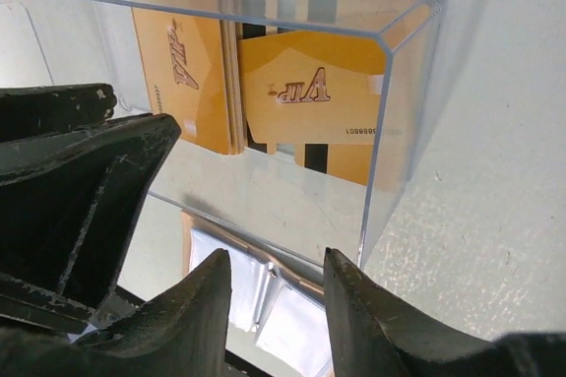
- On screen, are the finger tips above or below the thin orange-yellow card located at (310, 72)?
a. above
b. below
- b
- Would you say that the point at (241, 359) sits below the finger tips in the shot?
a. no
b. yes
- b
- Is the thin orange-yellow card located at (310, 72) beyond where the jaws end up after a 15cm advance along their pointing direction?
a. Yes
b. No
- b
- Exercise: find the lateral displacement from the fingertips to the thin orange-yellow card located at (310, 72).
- right: 1.5cm
